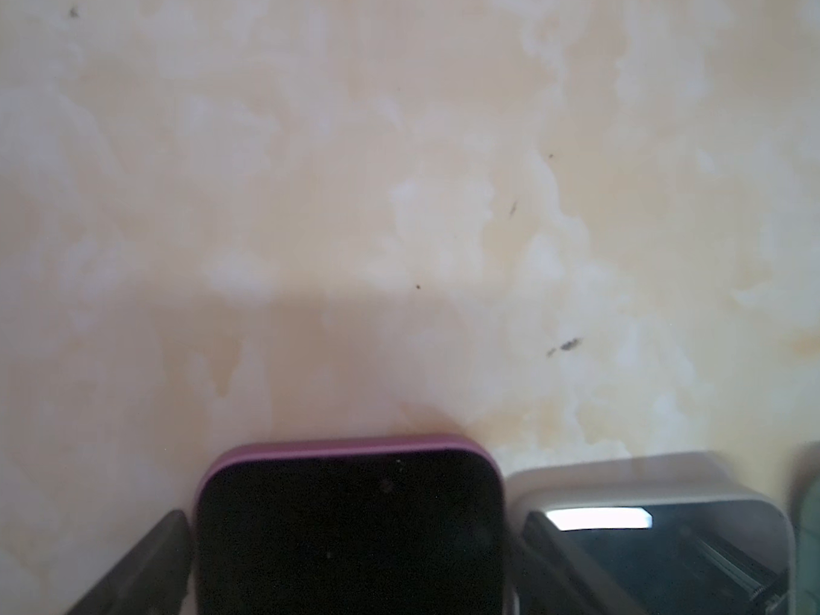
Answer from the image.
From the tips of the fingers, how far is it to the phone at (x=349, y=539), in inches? Distance is 0.1 in.
